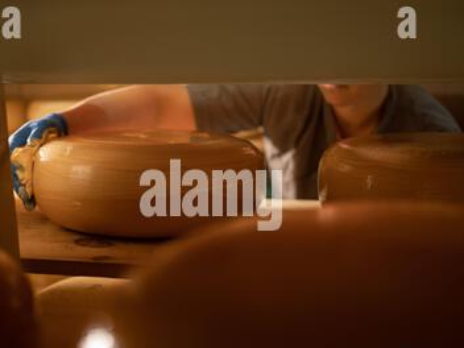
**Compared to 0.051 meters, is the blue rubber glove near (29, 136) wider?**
yes

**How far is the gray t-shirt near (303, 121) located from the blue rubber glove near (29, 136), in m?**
I get 0.495 meters.

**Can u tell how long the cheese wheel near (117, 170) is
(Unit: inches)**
I make the cheese wheel near (117, 170) about 13.6 inches.

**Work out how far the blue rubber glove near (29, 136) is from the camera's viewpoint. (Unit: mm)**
The camera is 1551 millimeters from the blue rubber glove near (29, 136).

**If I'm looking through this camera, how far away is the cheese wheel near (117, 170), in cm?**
135.8 centimeters or so.

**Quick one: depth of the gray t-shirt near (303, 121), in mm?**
1682 millimeters.

